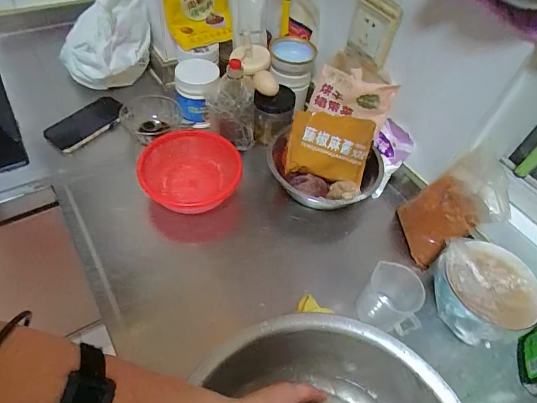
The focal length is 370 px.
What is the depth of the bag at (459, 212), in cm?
59.7
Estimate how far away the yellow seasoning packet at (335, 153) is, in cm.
66.2
